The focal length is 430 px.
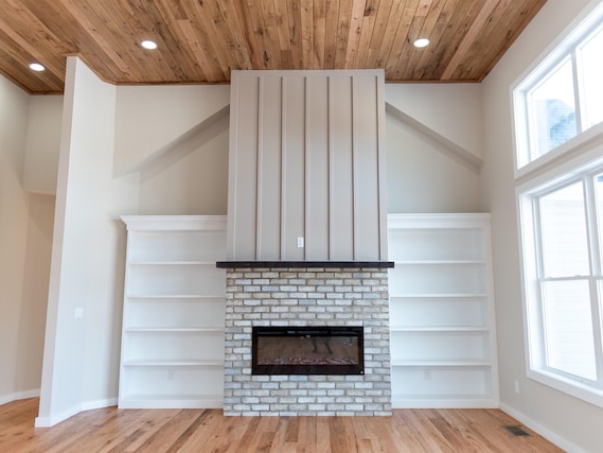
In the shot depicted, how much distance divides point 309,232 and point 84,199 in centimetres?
243

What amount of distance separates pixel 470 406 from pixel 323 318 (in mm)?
1826

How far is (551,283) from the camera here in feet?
12.4

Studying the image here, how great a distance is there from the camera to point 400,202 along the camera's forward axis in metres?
5.27

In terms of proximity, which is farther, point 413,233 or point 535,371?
point 413,233

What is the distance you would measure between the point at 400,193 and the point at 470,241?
99 centimetres

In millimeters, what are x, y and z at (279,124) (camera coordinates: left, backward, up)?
(246, -4818, 1131)

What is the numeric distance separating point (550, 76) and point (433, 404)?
11.1 feet

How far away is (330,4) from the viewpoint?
3.64m

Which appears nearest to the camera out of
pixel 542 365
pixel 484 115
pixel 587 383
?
pixel 587 383

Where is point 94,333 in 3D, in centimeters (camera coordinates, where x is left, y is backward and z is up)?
(225, -475, -116)

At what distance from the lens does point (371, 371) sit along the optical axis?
443 centimetres

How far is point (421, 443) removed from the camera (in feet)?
11.7

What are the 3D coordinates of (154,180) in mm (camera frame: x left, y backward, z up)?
(1833, -5426, 567)

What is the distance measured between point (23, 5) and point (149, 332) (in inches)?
133

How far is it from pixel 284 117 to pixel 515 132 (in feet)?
7.79

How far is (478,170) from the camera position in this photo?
17.1 ft

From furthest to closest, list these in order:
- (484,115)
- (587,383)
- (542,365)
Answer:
(484,115) > (542,365) > (587,383)

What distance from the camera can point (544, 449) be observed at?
3410 mm

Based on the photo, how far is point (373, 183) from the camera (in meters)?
4.67

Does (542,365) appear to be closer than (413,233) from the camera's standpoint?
Yes

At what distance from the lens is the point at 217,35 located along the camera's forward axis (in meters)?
4.10

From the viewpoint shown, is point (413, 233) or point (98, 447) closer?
point (98, 447)
